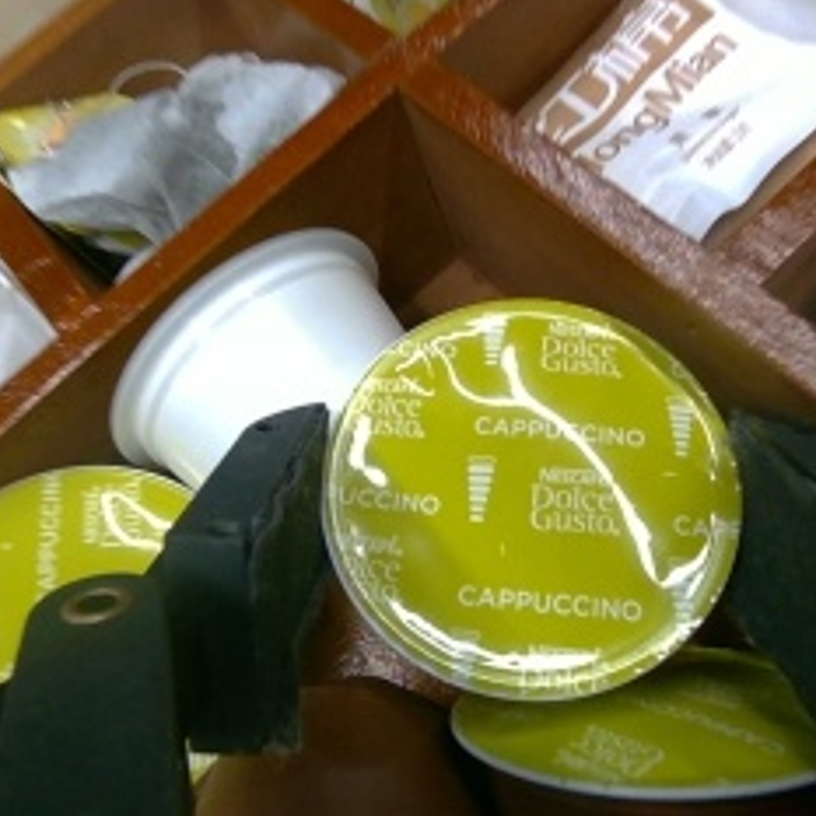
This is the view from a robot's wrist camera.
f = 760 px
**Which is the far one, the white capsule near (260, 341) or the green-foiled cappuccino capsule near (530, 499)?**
The white capsule.

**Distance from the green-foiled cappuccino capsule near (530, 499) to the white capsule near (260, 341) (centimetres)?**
4.8 centimetres.

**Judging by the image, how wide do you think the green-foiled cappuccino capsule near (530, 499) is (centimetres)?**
4.5 centimetres.

